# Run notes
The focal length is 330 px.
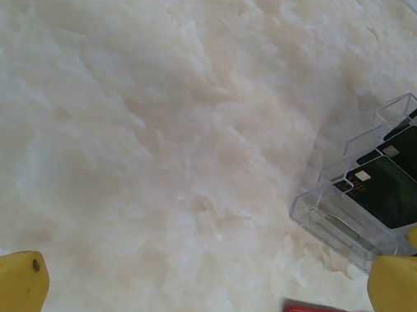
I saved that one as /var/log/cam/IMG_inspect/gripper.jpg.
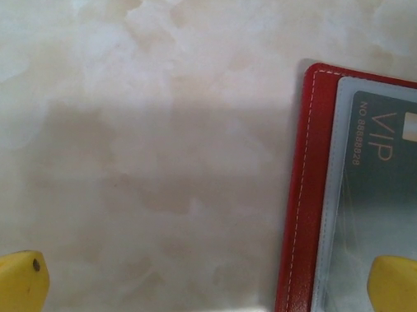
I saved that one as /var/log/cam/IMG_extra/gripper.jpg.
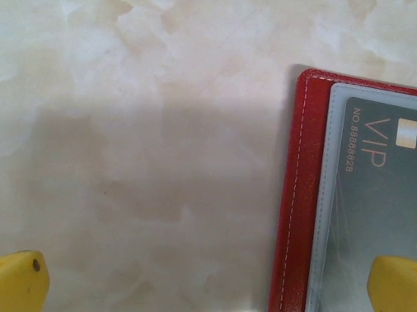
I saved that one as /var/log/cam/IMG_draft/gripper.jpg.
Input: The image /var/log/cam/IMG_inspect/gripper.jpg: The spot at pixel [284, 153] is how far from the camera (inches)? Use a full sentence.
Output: The spot at pixel [284, 153] appears at a camera distance of 12.1 inches.
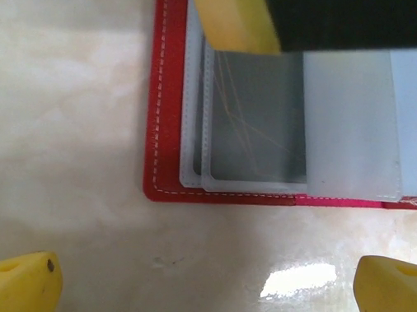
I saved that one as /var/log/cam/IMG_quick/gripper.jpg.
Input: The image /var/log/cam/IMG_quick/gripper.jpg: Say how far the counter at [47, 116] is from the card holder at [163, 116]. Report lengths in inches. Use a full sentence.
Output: The counter at [47, 116] and the card holder at [163, 116] are 1.5 inches apart.
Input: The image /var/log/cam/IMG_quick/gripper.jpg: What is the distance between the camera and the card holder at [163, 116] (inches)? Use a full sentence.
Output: The depth of the card holder at [163, 116] is 4.5 inches.
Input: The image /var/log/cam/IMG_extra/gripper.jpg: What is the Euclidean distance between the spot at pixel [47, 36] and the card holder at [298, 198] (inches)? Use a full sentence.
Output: The real-world distance between the spot at pixel [47, 36] and the card holder at [298, 198] is approximately 4.5 inches.
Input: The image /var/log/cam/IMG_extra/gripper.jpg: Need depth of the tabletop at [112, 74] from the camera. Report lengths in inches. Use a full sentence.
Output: Measured from the camera, the tabletop at [112, 74] is 4.9 inches away.
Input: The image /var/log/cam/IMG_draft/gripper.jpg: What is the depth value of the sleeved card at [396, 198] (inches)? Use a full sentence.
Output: In camera coordinates, the sleeved card at [396, 198] has a depth of 4.9 inches.
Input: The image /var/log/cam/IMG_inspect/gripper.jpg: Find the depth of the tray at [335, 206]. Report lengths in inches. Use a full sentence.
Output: Measured from the camera, the tray at [335, 206] is 12.5 inches away.
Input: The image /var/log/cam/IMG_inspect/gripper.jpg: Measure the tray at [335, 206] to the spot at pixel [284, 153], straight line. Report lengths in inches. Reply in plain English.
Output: Straight-line distance, the tray at [335, 206] to the spot at pixel [284, 153]: 2.9 inches.
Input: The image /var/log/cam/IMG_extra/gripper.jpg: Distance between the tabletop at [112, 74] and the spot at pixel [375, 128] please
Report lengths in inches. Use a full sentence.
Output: The tabletop at [112, 74] and the spot at pixel [375, 128] sit about 4.1 inches from each other.
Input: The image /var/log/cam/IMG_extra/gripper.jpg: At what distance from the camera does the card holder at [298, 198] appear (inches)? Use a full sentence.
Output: The camera sees the card holder at [298, 198] at a depth of 4.9 inches.
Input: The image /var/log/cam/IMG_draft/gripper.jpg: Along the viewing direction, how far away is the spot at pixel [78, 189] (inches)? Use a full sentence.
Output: The distance from the camera to the spot at pixel [78, 189] is 4.7 inches.
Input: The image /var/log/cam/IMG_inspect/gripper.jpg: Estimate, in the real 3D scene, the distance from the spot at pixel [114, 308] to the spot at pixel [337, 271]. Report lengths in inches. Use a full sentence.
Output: Between the spot at pixel [114, 308] and the spot at pixel [337, 271], the distance is 7.9 inches.
